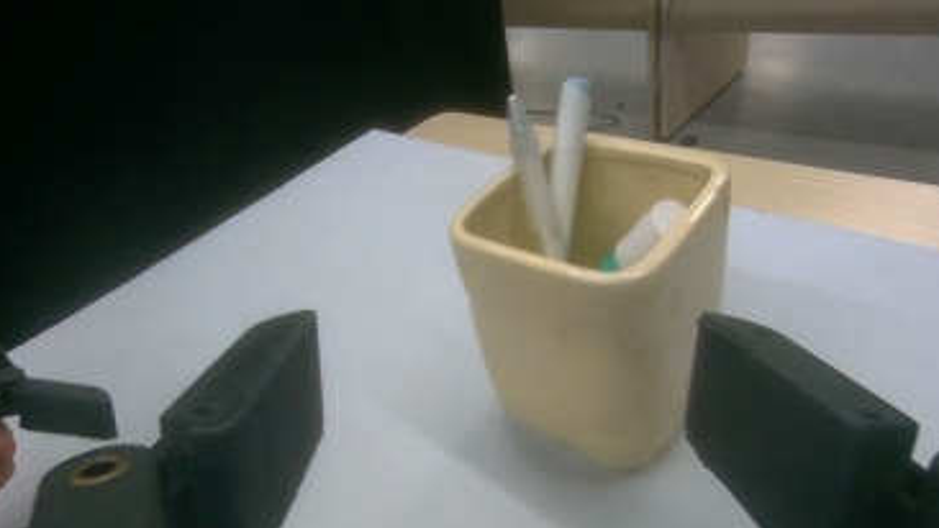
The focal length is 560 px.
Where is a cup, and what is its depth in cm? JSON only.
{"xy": [583, 329], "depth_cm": 18.4}
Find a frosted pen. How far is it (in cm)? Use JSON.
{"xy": [524, 139], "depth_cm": 21.9}
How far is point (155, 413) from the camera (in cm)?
33.7
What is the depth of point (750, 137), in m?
1.621
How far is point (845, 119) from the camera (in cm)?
158.6
